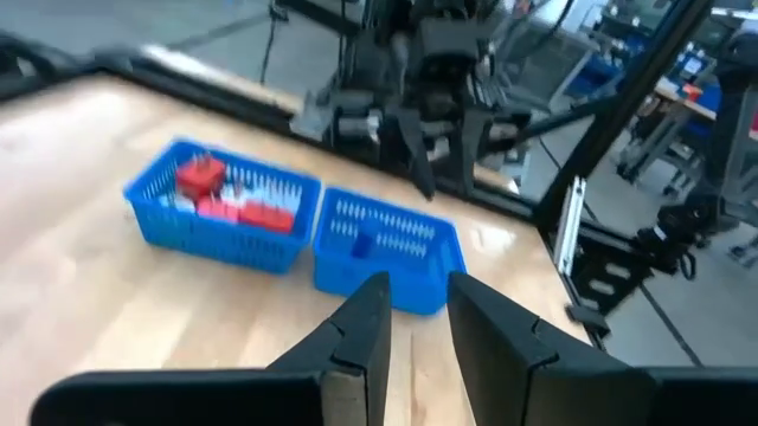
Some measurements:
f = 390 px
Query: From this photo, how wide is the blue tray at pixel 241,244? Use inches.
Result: 6.0 inches.
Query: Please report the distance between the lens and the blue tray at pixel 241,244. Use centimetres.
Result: 33.5 centimetres.
